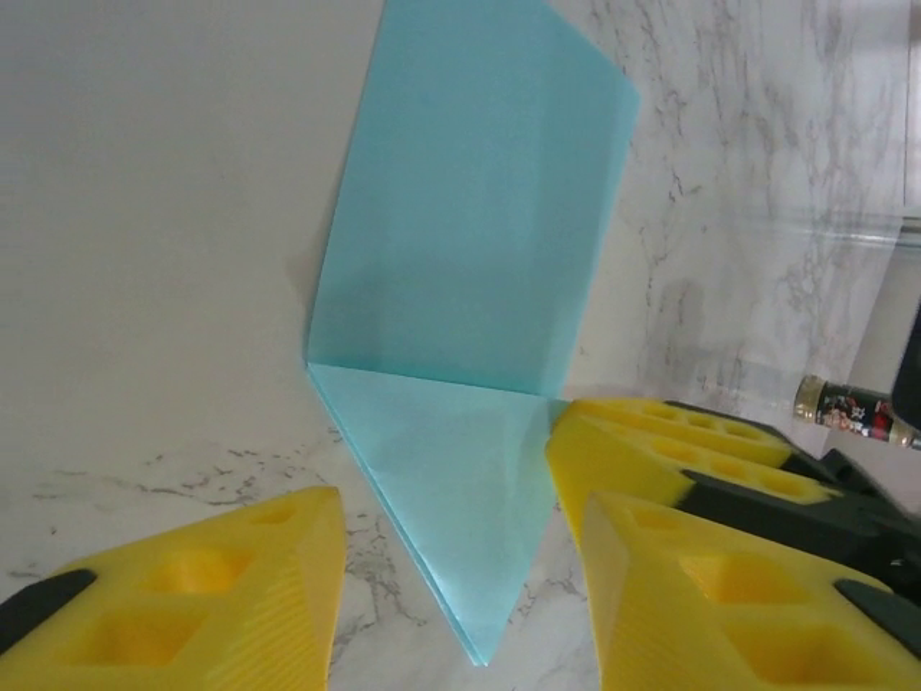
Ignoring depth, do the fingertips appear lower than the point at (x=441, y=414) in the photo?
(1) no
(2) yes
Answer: 2
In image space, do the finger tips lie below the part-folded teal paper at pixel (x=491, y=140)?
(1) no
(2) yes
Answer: 2
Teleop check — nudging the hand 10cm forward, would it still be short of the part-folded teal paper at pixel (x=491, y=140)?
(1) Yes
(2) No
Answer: 2
